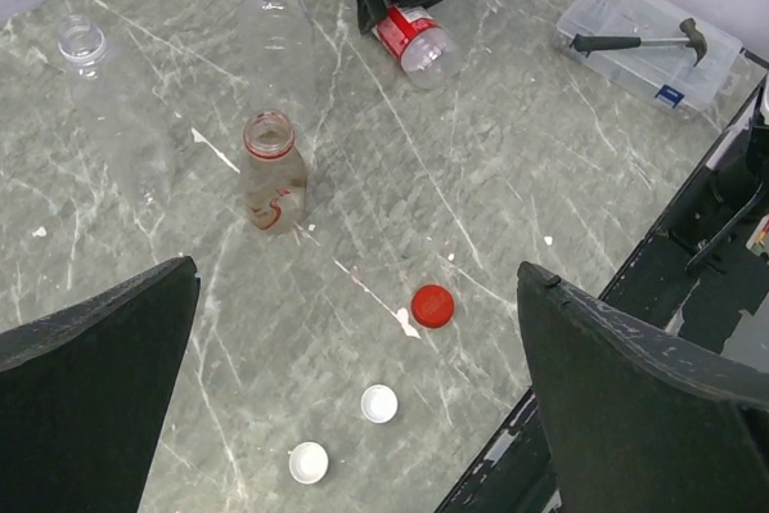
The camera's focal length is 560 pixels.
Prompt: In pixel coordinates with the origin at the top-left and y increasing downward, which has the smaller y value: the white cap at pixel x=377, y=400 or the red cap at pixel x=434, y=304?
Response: the red cap

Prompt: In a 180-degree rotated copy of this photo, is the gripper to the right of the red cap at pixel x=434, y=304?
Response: yes

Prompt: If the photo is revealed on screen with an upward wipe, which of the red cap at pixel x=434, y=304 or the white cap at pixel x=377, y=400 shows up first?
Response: the white cap

